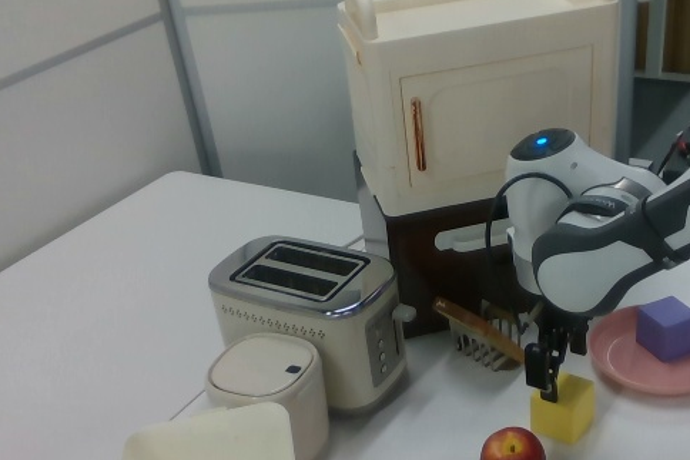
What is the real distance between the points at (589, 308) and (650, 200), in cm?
12.7
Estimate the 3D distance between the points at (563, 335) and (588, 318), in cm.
9.0
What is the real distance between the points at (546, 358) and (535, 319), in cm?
4.7
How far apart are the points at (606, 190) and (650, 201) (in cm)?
11.3
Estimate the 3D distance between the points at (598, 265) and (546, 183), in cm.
12.9
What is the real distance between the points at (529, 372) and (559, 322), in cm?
7.2
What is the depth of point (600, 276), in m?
0.800
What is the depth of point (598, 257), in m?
0.792
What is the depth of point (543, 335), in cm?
102.9
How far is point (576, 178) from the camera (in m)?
0.883
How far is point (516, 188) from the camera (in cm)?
90.7
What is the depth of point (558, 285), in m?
0.825
